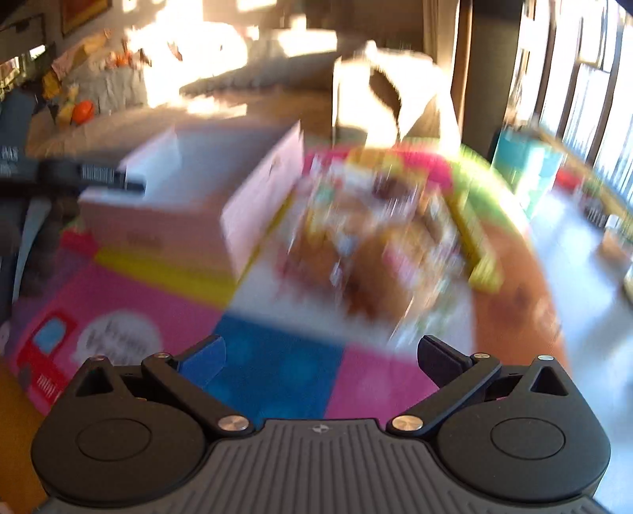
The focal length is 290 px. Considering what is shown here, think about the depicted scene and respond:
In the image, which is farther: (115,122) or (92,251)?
(115,122)

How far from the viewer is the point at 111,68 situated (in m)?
1.155

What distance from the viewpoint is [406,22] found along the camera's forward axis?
929 millimetres

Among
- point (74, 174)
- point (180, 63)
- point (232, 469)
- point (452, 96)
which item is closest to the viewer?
point (232, 469)

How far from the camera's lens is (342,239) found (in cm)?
22.5

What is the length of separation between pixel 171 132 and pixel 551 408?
45.5 cm

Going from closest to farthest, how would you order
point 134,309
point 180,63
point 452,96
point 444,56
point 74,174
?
point 74,174, point 134,309, point 444,56, point 452,96, point 180,63

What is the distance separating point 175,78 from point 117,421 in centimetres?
165.5

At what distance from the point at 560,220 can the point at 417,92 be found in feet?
4.970

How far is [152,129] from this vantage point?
0.844 metres

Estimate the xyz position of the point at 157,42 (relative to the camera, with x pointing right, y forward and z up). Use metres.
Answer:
(-0.841, 1.018, 1.161)

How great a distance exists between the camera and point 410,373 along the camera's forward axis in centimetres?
19.0

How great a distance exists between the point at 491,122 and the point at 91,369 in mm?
1368

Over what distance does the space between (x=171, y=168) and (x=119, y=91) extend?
1613 millimetres

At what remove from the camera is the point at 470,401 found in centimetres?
6.5

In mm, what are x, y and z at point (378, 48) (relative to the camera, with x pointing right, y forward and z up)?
(238, 950, 893)

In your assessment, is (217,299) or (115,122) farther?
(115,122)

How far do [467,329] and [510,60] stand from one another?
1.207 meters

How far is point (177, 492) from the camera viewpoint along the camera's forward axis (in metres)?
0.034

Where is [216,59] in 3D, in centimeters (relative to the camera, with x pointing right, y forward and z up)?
(-48.9, 107.5, 97.7)

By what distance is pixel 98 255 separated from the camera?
0.267 meters

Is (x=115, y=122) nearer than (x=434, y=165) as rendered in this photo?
No

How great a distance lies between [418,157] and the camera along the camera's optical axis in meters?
0.441
